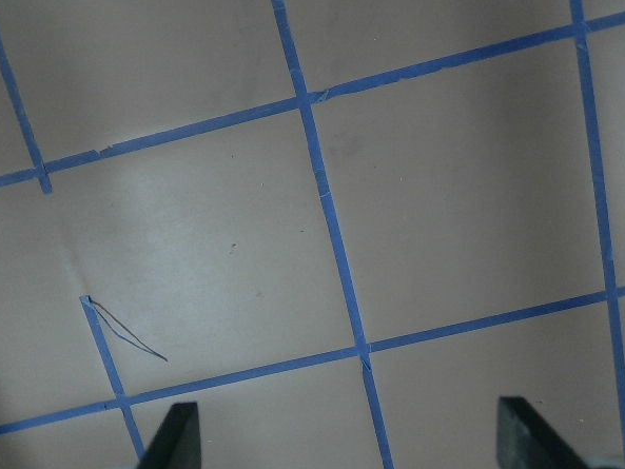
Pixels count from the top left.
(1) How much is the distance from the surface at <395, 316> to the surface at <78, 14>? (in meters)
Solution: 0.389
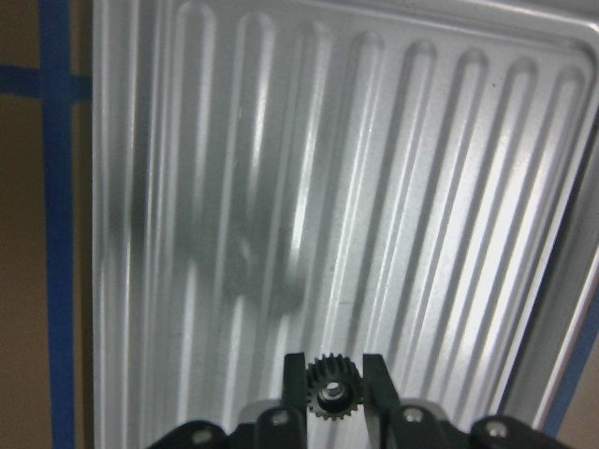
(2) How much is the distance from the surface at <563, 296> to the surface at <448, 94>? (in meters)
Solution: 0.110
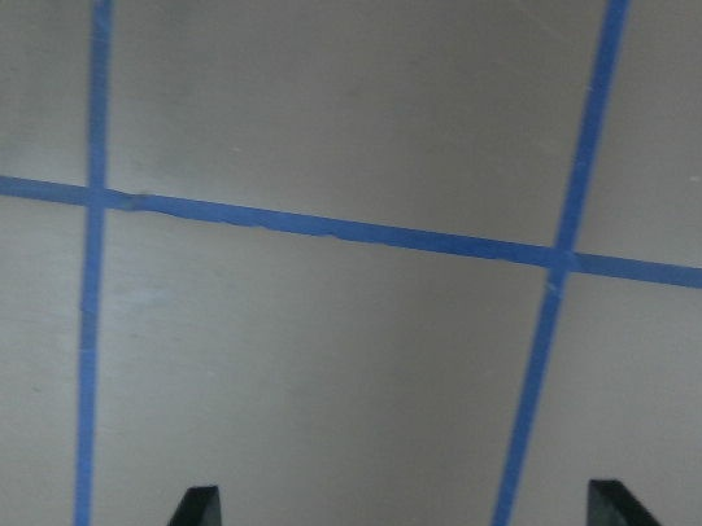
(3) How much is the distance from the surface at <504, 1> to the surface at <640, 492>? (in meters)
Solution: 0.265
